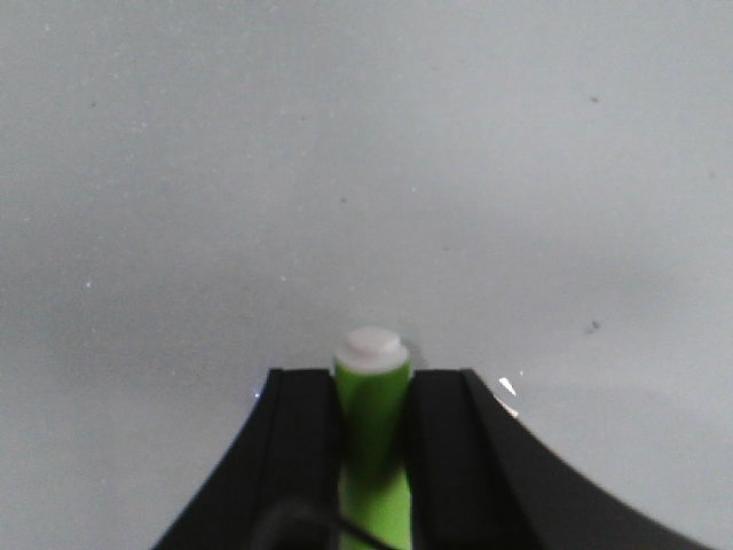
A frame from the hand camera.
Prompt: Compute the depth of the spot at pixel x=113, y=77 in camera coordinates.
Response: 11.6 cm

Prompt: distance from camera to the spot at pixel x=574, y=411?
Response: 13.1 cm

Prompt: Please report the distance between the lens and the spot at pixel x=285, y=259.
Response: 12.4 cm

Prompt: does the spot at pixel x=172, y=191 exceed 20 cm in distance from the camera
Response: No

Prompt: Determine the distance from the spot at pixel x=442, y=382 to the spot at pixel x=172, y=191.
Response: 6.9 cm

Prompt: Depth estimate for the spot at pixel x=442, y=382, please.
Response: 10.8 cm

Prompt: Tell me the distance from the viewpoint to the spot at pixel x=635, y=195.
Response: 12.1 cm

Prompt: What depth would a depth sensor at the camera report for the spot at pixel x=125, y=378?
Response: 13.0 cm

